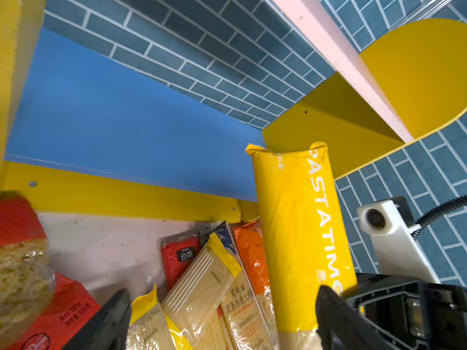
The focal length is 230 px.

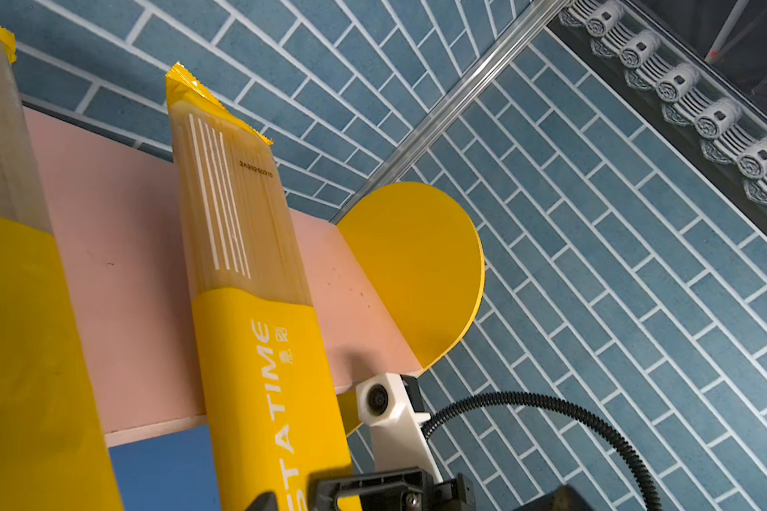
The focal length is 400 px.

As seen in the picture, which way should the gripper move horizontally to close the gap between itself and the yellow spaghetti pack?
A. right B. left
B. left
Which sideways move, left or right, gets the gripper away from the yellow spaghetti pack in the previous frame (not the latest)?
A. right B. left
B. left
